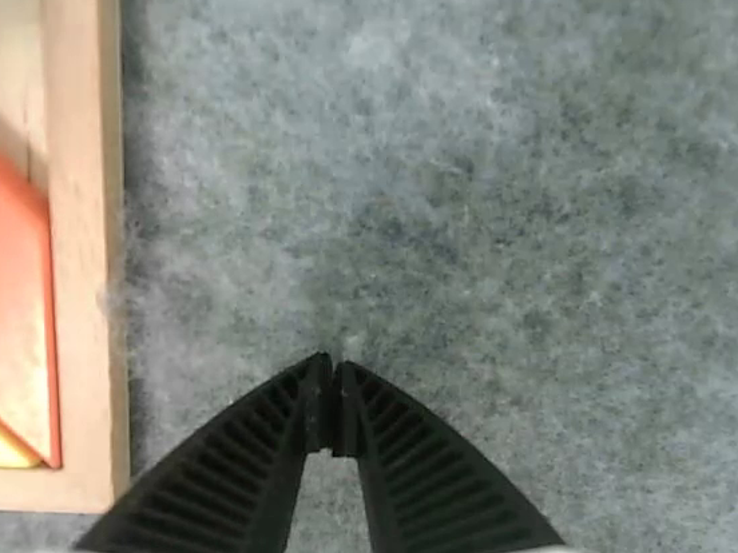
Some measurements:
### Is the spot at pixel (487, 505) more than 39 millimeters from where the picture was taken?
yes

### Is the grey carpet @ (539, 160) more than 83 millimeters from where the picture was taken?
yes

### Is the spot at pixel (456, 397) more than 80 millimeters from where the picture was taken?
yes

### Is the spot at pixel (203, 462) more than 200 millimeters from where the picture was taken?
no

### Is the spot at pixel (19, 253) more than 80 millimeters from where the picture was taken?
yes

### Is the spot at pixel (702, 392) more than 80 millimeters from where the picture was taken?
yes

